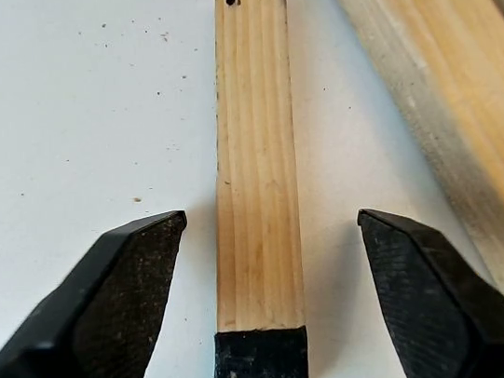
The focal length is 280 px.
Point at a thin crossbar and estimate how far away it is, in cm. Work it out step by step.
Pixel: (255, 192)
Endpoints: (216, 191), (296, 191)
Size in the image = 296 - 216 = 80 px
Actual size: about 2.6 cm
Distance from the camera = focal length * actual size / size in the image = 280 * 2.6 / 80 = 9.1 cm
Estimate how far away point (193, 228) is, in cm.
10.4
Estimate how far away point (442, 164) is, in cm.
10.0
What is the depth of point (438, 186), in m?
0.109
